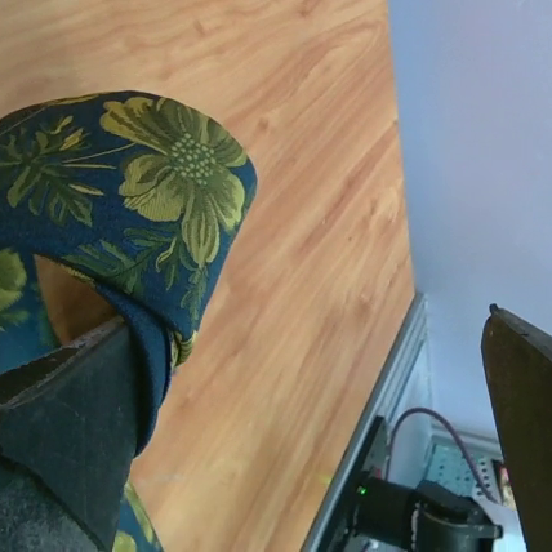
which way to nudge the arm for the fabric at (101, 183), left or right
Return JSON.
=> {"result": "left"}
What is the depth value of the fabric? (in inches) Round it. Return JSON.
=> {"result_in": 5}
